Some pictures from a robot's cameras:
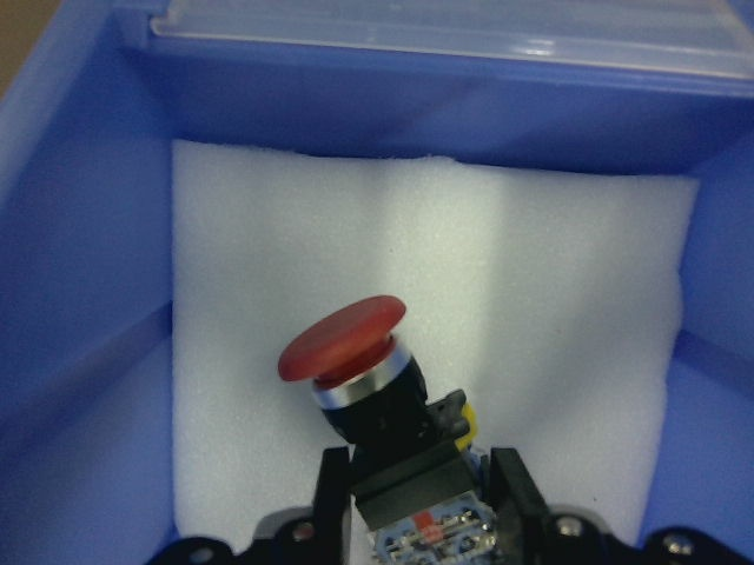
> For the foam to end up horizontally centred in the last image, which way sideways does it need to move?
Left
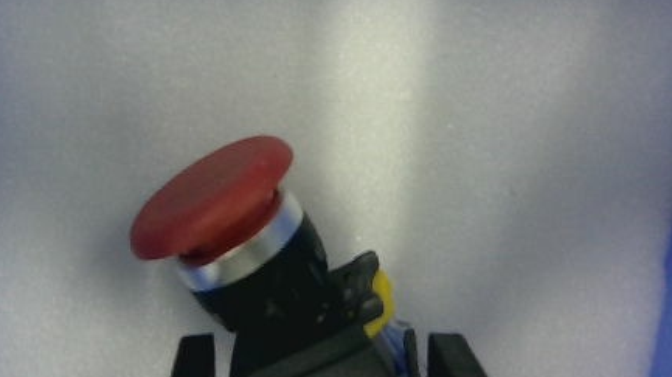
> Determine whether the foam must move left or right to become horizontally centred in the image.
Left
